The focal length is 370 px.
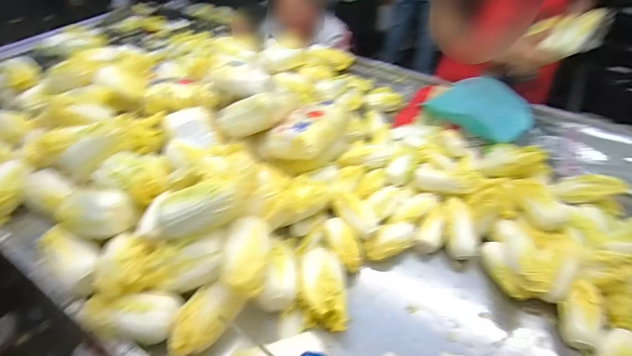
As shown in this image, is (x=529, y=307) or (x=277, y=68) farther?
(x=277, y=68)

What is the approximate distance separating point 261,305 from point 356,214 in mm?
254

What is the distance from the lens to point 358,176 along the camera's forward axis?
79.8 cm

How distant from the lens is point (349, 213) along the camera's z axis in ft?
2.36

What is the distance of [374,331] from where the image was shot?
607 mm

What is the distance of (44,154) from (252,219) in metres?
0.50

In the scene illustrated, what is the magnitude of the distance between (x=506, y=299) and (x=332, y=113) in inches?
18.79

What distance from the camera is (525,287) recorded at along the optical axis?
621 millimetres

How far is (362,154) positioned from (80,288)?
58.1cm

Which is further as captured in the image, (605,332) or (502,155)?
(502,155)

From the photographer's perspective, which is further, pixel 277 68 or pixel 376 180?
pixel 277 68

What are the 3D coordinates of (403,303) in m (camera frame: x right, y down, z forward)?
(0.144, 0.209, 0.637)

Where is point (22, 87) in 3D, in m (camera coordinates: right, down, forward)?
(-0.765, -0.236, 0.916)

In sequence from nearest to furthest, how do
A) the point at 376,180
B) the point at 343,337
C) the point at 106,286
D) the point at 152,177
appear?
the point at 106,286, the point at 343,337, the point at 152,177, the point at 376,180

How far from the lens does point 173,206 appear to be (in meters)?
0.55

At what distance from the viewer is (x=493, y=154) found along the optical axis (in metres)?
0.88

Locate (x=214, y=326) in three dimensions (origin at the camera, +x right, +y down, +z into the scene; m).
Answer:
(-0.151, 0.218, 0.547)

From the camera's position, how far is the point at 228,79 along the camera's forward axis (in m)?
0.81

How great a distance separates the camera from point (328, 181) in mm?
794

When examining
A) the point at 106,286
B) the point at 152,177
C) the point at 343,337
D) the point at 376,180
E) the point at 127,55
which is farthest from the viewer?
the point at 127,55

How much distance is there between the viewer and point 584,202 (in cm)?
78.2

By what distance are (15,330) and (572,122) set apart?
1994mm

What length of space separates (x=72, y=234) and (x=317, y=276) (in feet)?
1.39
